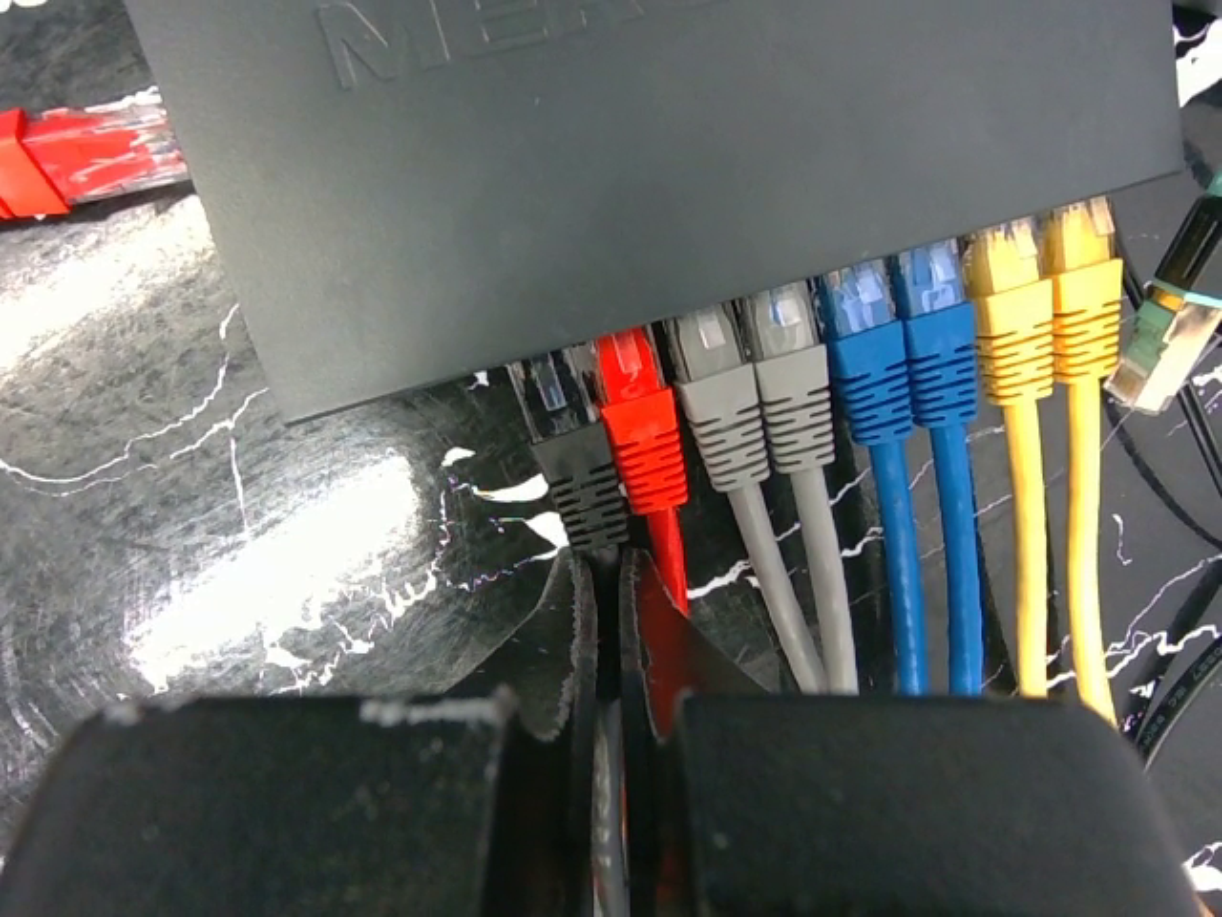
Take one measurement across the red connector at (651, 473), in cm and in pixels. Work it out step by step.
Actual span: about 1.1 cm
Endpoints: (624, 480), (685, 465)
Span in the image = sqrt((685 - 624)^2 + (480 - 465)^2) = 63 px
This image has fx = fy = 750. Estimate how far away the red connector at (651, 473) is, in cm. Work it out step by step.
Depth = focal length * actual span / span in the image = 750 * 1.1 / 63 = 13.1 cm
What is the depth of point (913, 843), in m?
0.030
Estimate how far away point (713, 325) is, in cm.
12.6
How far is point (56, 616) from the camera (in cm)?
13.9
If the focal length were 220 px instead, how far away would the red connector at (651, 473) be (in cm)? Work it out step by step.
Depth = focal length * actual span / span in the image = 220 * 1.1 / 63 = 3.8 cm
